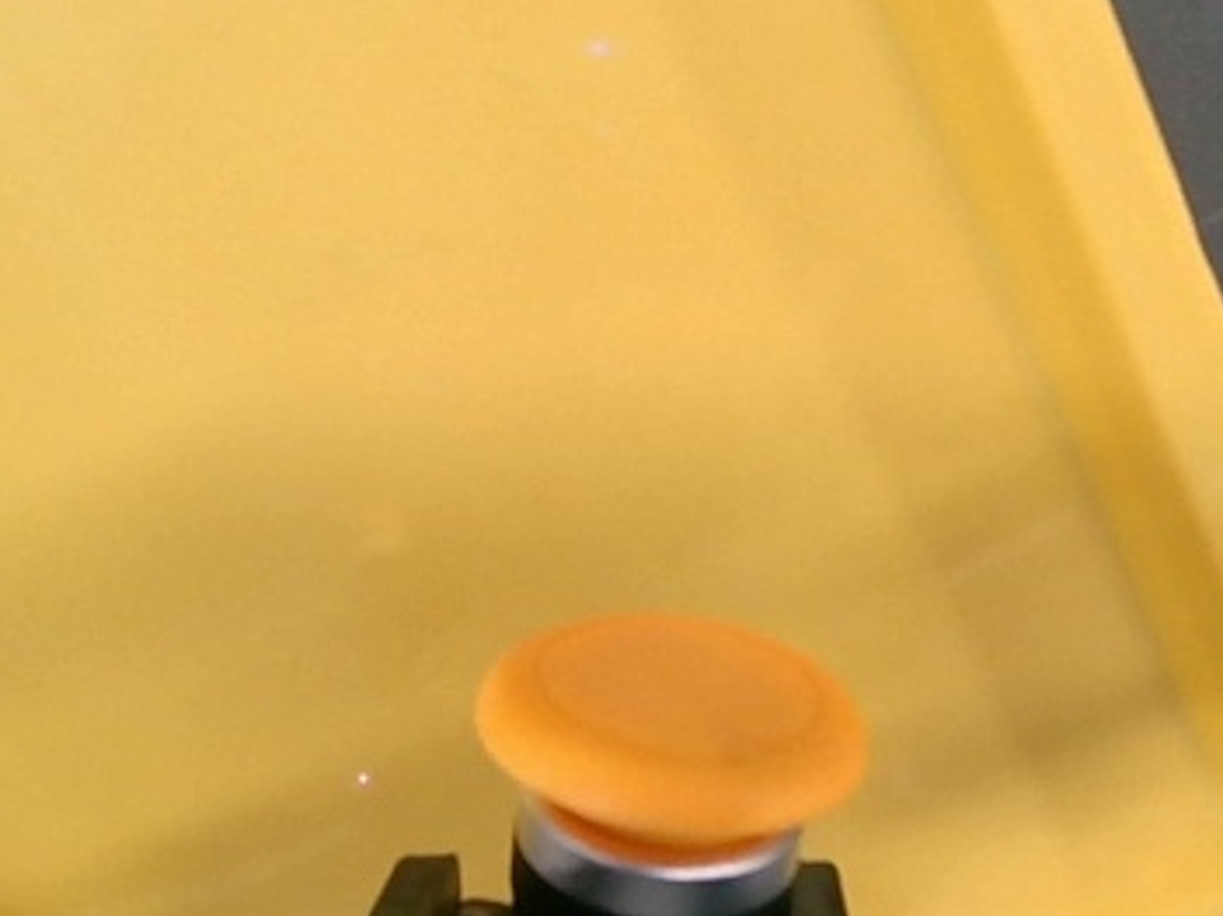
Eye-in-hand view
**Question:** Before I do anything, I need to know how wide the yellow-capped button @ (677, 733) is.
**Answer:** 4.0 cm

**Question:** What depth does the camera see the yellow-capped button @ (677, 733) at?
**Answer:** 13.8 cm

